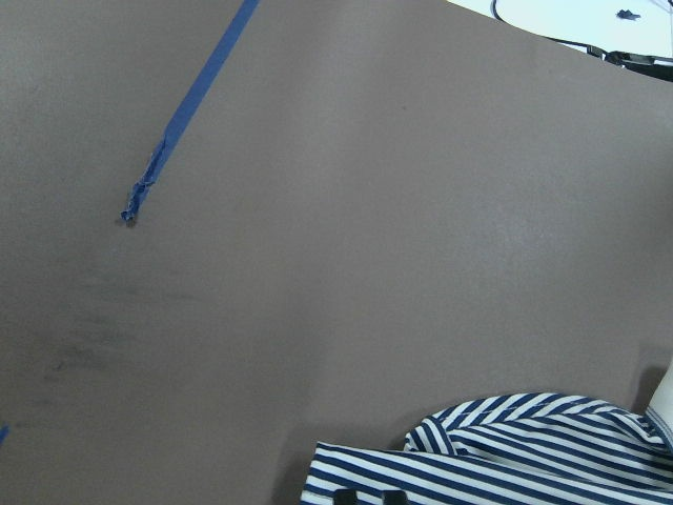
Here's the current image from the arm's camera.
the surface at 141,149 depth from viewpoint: 271 millimeters
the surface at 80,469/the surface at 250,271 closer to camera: the surface at 80,469
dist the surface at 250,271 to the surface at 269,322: 29 millimeters
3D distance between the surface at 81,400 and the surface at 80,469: 29 millimeters
